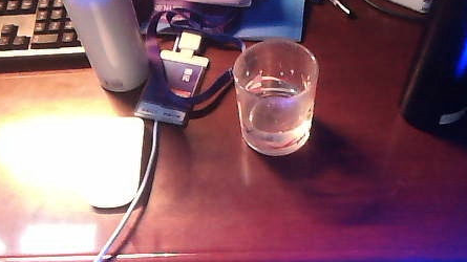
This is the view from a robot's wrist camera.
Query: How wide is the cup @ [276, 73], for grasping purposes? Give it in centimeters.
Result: 7.2 centimetres
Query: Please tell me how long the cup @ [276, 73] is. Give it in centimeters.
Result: 11.7 centimetres
